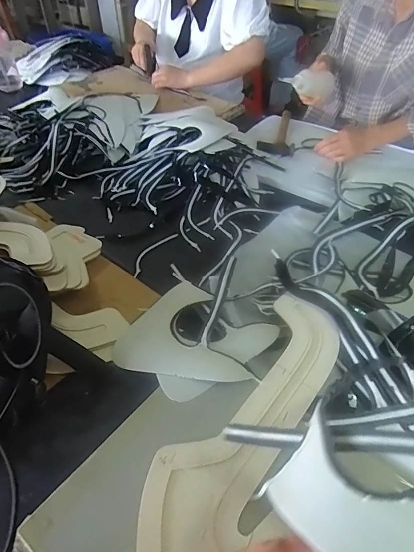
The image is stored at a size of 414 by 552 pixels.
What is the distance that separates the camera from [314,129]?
1024 mm

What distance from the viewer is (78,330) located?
0.533 metres

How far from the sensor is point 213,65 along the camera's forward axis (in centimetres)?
113.9

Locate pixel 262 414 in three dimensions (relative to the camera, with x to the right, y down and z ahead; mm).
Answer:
(66, 165, 442)

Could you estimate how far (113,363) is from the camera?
1.676ft

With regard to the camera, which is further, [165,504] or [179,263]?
[179,263]

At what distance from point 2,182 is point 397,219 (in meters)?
0.764

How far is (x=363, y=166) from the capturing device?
83.4 cm

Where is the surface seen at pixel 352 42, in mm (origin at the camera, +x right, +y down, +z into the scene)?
(377, -604, 956)

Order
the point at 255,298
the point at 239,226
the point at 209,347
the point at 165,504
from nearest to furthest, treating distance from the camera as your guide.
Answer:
the point at 165,504 → the point at 209,347 → the point at 255,298 → the point at 239,226

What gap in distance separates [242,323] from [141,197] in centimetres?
39.5

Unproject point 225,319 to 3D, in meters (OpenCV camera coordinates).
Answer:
(0.026, 0.063, 0.536)

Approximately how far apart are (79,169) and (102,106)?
0.699 ft

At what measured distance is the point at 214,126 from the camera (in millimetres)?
907

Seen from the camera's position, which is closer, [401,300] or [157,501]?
[157,501]

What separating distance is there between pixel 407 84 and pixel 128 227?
2.482 feet

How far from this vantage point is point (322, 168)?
853 millimetres

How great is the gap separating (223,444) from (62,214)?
554 millimetres

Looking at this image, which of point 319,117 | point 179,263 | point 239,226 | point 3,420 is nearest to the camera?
point 3,420

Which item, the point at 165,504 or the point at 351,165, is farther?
the point at 351,165

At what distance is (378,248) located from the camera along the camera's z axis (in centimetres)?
66.1

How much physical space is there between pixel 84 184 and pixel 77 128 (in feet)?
0.606

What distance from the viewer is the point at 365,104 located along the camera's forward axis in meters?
0.961
